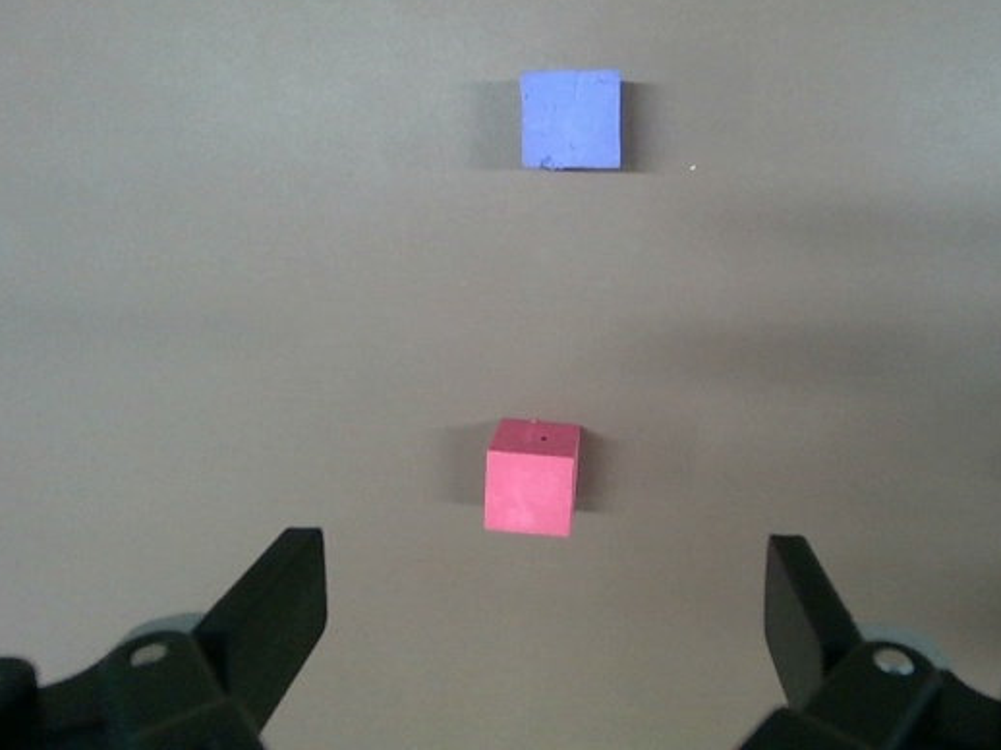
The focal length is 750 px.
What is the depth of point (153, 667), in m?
0.102
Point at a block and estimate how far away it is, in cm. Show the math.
Pixel: (572, 107)
Endpoints: (571, 70), (571, 169)
Size in pixels = 169 - 70 = 99 px
True size ≈ 6.0 cm
Distance from the camera = focal length × true size / size in pixels = 750 × 6.0 / 99 = 45.5 cm
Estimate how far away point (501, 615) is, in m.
0.600
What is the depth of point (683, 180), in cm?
52.3
